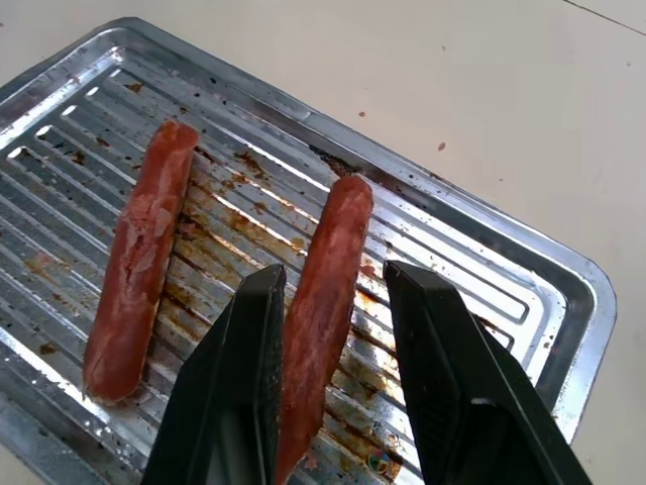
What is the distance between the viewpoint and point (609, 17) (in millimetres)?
199

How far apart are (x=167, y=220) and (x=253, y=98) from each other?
0.064 metres

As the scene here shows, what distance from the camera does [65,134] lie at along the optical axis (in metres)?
0.151

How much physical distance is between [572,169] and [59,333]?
0.200m

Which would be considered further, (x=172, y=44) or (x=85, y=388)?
(x=172, y=44)

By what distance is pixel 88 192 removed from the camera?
14.2 centimetres

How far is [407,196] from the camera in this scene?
0.149 m

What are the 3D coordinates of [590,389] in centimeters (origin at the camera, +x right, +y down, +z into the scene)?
(8.4, 4.4, 12.0)

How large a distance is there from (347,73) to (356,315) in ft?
0.372

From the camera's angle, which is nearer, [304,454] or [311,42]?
[304,454]

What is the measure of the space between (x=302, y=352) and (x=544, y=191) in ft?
0.393

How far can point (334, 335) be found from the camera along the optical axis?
0.383 ft

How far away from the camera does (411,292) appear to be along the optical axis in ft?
0.261

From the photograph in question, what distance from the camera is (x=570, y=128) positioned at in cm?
17.2

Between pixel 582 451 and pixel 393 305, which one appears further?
pixel 582 451

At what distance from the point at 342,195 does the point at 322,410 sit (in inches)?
2.70

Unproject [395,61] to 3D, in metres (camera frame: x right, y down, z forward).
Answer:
(0.037, -0.085, 0.184)

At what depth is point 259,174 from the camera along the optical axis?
0.149 m

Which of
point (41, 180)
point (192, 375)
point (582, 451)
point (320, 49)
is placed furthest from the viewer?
point (320, 49)

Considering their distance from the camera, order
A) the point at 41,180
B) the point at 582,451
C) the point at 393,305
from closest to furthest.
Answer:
the point at 393,305 → the point at 582,451 → the point at 41,180

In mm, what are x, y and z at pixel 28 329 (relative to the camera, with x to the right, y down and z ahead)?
(-88, 26, 121)

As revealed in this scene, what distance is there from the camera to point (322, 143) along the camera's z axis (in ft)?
0.504

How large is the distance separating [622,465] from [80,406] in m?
0.163
